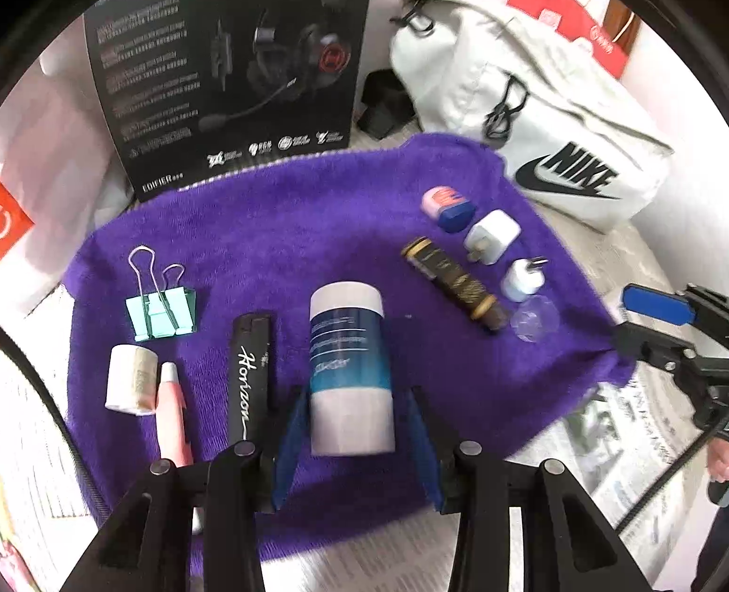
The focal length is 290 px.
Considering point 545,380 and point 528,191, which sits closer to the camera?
point 545,380

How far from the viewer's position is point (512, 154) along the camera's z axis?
0.217 metres

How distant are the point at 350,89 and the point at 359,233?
14.0 centimetres

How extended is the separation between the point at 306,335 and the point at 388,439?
74 millimetres

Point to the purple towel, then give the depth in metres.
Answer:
[315, 218], 0.195 metres

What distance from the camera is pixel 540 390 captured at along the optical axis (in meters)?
0.151

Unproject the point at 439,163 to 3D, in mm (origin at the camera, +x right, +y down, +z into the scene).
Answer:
(62, -110, 216)

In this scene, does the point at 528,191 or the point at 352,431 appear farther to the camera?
the point at 528,191

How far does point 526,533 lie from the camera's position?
0.049m

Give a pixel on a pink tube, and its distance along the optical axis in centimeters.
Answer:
(171, 406), 11.0 centimeters

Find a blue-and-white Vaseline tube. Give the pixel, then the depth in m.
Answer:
(349, 367), 0.104 m

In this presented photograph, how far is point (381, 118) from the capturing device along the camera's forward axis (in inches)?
10.90

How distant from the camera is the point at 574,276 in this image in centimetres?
17.3

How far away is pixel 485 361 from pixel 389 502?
0.096 meters

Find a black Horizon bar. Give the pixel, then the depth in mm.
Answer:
(248, 374), 125 mm

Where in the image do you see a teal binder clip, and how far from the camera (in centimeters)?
[161, 311], 13.1 centimeters

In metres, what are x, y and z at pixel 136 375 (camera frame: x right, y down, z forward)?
(-0.110, 0.036, 0.103)

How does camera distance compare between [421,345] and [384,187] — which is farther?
[384,187]

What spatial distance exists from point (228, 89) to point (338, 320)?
196mm

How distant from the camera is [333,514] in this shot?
10.5cm

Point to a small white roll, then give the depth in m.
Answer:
(131,387), 0.098 m

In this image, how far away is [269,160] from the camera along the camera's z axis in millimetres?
234

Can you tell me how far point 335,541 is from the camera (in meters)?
0.088
